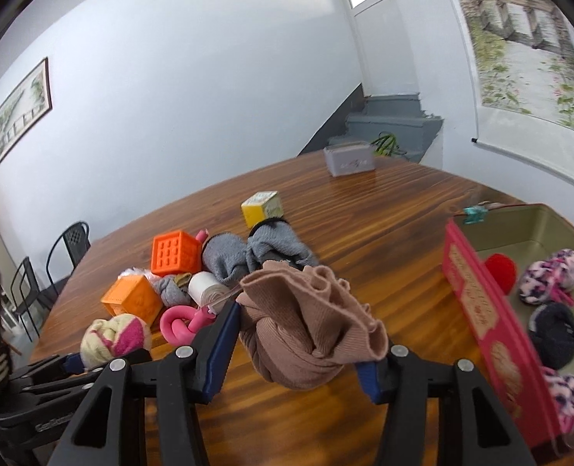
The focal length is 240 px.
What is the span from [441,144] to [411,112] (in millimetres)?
383

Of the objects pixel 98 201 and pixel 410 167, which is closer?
pixel 410 167

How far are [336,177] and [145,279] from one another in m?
0.44

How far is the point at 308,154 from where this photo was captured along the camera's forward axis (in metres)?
0.80

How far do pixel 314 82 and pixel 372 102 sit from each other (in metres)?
0.55

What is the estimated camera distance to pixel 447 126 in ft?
3.70

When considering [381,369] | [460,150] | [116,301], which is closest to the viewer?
[381,369]

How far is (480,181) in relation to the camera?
1.01 m

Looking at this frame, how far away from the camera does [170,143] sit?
5.264 ft

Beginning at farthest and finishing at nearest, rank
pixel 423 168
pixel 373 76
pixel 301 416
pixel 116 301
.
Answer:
1. pixel 373 76
2. pixel 423 168
3. pixel 116 301
4. pixel 301 416

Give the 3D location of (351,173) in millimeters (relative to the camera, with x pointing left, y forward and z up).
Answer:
(-150, 531, 139)

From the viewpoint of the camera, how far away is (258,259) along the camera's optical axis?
23.4 centimetres

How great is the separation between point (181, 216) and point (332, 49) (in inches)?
78.18

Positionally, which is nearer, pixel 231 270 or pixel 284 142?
pixel 231 270

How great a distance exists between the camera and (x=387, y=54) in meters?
1.35

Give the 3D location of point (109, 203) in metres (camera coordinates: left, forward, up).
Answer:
(1.518, 1.606, 0.270)

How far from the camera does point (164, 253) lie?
0.28m

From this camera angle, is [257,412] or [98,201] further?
[98,201]

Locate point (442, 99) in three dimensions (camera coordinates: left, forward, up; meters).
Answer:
(-0.948, 1.056, 0.836)

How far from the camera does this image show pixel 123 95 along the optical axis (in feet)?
4.22

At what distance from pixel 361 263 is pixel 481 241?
149 mm

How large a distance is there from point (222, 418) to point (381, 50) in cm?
221.2

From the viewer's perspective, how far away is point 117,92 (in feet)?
4.11
